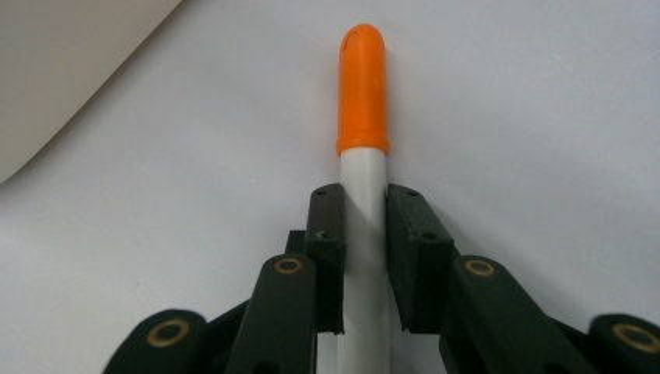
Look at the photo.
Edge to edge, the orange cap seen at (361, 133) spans 0.5 inches.
